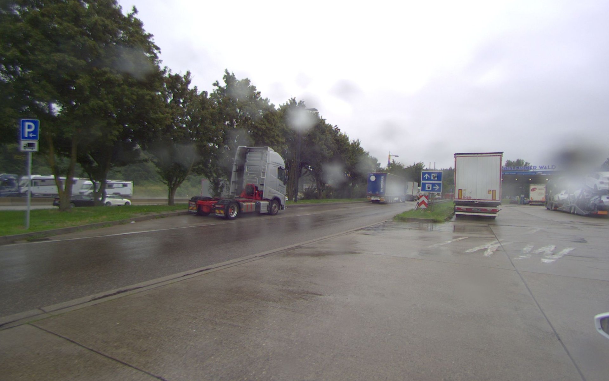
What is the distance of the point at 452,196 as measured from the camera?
2265cm

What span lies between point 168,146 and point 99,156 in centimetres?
404

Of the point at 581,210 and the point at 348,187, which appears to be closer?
the point at 581,210

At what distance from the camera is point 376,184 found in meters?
41.4

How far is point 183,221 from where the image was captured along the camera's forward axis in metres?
13.3

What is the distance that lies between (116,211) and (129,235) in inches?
184

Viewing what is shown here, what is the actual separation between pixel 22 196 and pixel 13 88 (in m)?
32.3

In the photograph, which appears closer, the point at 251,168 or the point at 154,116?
the point at 154,116

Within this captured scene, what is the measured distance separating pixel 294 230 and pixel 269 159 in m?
8.37

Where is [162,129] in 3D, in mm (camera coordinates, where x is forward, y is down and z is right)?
(18154, -3540, -8414)

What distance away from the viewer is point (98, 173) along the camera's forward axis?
16967mm

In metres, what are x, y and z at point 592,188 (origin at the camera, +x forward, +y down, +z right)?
(25.58, -0.31, 23.37)

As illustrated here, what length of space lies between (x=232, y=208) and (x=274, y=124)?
11353 millimetres

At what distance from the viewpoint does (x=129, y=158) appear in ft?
62.5

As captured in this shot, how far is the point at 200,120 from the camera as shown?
1880 centimetres

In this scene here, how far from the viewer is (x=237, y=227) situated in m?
15.7

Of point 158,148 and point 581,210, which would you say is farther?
point 581,210

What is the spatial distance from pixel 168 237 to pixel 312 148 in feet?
78.4

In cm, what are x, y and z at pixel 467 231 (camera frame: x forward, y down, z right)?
(1219, 144, 628)

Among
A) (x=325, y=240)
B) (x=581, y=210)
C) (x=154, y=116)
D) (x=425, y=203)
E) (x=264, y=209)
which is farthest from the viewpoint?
(x=581, y=210)

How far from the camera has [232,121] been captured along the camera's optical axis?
20.7 metres

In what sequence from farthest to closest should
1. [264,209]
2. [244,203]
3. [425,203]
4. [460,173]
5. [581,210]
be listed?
[581,210] → [460,173] → [425,203] → [264,209] → [244,203]

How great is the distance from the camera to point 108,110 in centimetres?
1401
